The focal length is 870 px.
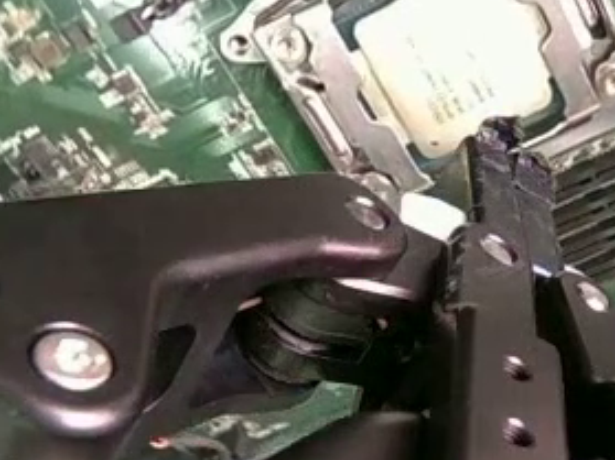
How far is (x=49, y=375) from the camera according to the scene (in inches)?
2.77

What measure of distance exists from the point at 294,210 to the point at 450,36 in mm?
121

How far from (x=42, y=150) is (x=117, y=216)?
0.167 m

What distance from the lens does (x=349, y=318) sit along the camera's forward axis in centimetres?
11.2

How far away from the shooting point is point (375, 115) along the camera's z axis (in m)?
0.228

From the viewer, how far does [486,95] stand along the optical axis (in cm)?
22.0

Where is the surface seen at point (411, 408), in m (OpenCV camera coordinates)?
(0.012, 0.021, 0.102)

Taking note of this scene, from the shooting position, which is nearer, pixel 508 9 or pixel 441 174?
pixel 508 9

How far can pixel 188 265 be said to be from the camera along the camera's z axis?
91 millimetres

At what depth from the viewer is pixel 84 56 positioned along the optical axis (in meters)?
0.235

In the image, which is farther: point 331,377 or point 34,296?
point 331,377

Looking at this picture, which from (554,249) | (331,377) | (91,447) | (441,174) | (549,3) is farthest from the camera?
(441,174)

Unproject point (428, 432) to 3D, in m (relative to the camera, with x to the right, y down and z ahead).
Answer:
(0.012, 0.020, 0.086)

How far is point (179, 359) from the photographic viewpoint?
9.9 cm

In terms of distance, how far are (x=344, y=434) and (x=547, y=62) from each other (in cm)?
15.4

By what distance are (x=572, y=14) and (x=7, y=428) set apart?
178 mm

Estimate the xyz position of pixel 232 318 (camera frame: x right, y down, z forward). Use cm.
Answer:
(-0.8, 1.0, 10.3)

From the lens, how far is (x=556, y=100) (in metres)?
0.221

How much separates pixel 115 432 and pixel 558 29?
0.560ft

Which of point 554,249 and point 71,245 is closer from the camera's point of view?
point 71,245

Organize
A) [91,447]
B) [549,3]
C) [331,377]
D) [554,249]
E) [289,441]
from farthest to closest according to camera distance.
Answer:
[289,441], [549,3], [554,249], [331,377], [91,447]

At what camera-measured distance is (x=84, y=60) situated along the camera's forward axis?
0.236m

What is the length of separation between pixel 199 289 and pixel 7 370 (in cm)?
2.6
